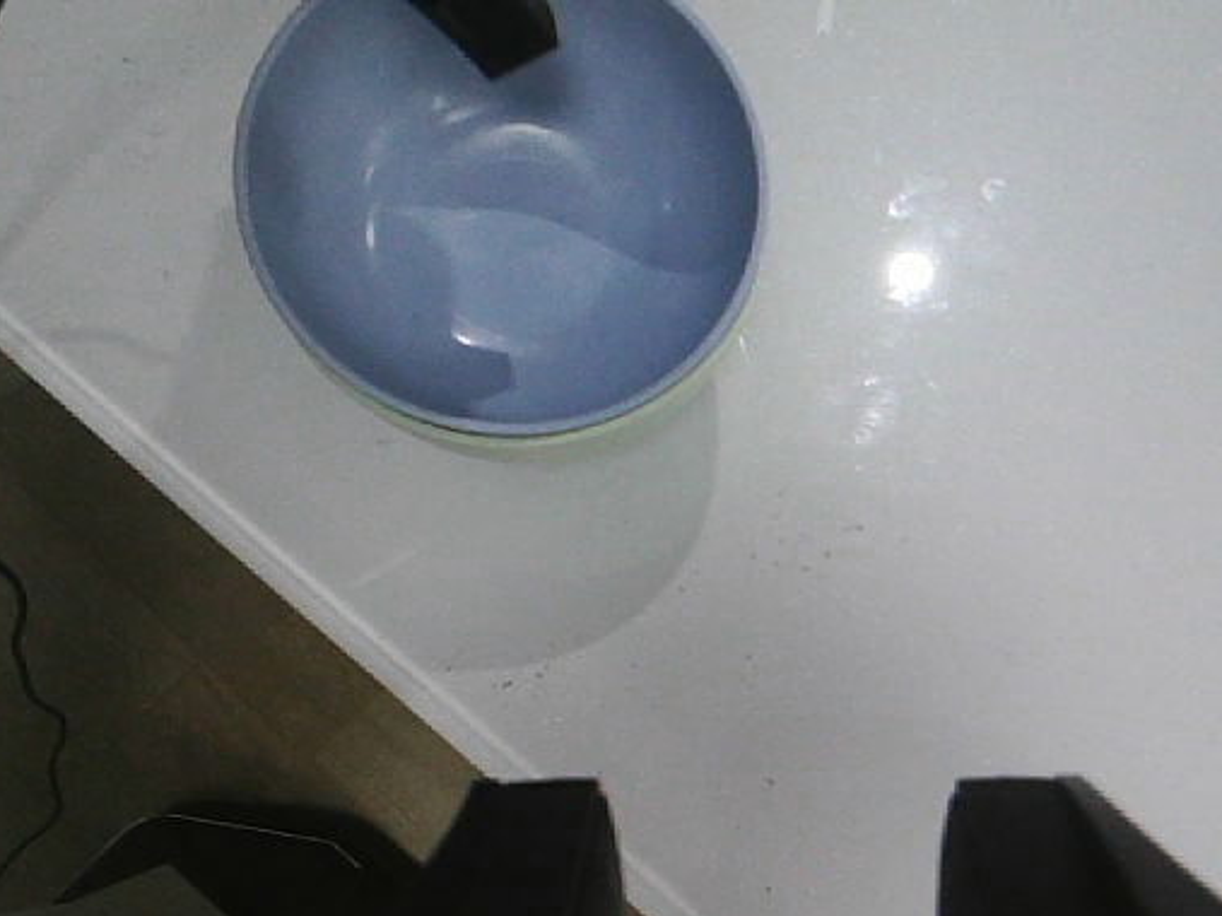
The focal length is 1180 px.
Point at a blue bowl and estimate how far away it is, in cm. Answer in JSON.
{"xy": [514, 254], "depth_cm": 37.4}
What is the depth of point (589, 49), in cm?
34.9
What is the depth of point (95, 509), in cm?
125.3
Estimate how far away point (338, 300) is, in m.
0.336
